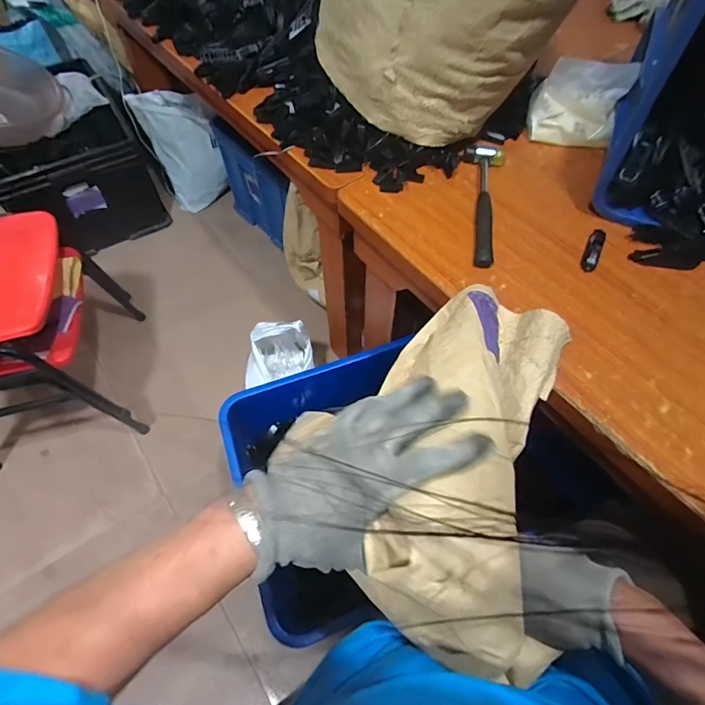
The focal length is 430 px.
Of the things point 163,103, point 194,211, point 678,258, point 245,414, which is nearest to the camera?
point 678,258

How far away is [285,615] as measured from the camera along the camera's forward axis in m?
0.61

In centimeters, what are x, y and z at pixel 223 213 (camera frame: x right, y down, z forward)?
(-45.0, -48.5, 149.7)

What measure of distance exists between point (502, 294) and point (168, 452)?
0.88 metres

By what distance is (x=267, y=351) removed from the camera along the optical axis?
1.06 m

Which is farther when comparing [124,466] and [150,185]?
[150,185]

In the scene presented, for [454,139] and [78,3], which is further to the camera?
[78,3]

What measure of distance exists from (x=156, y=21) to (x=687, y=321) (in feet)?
3.80

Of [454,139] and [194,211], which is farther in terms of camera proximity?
[194,211]

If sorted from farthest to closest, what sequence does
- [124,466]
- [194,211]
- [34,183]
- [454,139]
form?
[194,211] > [34,183] > [124,466] > [454,139]

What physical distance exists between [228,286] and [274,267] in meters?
0.15

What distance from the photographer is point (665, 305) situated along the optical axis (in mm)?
527

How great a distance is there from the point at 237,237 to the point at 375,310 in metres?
0.81

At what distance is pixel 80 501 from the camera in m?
1.00

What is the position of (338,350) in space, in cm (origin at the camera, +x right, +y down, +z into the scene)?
(-3.7, -0.5, 115.6)

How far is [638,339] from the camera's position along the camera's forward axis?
1.637 ft

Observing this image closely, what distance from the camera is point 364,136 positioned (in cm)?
64.7

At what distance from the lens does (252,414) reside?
0.88 metres

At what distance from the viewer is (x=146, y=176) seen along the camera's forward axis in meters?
1.35

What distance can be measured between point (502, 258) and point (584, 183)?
0.21 meters

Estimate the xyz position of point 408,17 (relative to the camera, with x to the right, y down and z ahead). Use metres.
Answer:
(0.067, -0.397, 0.508)

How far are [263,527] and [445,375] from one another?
0.650 ft

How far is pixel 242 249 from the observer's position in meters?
1.42
